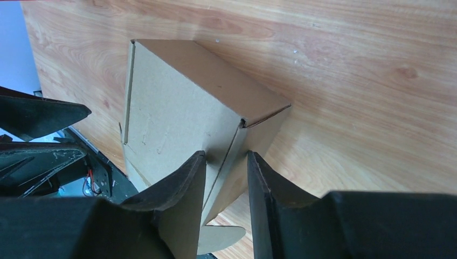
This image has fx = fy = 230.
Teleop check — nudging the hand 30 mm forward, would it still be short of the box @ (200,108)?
No.
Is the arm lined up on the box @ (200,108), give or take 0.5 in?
No.
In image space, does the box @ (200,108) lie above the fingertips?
Yes.
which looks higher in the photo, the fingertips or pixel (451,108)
Pixel (451,108).
